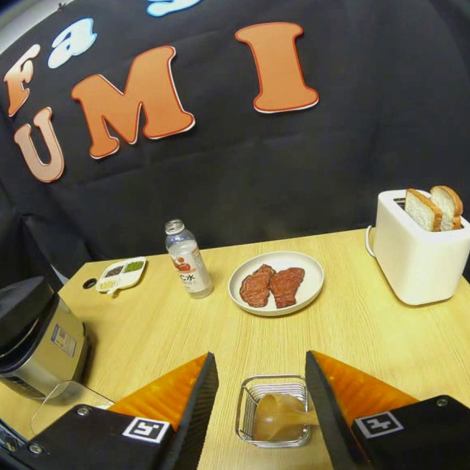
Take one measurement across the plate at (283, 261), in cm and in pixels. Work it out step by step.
Actual size ≈ 20.0 cm
Edge pixels: (228, 283), (322, 283)
Size in the image = 322 - 228 = 94 px
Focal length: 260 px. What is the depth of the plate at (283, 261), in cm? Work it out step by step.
Distance = focal length × actual size / size in the image = 260 × 20.0 / 94 = 55.3 cm
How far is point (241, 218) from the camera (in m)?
0.73
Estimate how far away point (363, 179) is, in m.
0.62
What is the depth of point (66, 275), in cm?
93.8
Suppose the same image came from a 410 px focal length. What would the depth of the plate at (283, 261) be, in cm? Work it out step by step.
Distance = focal length × actual size / size in the image = 410 × 20.0 / 94 = 87.2 cm
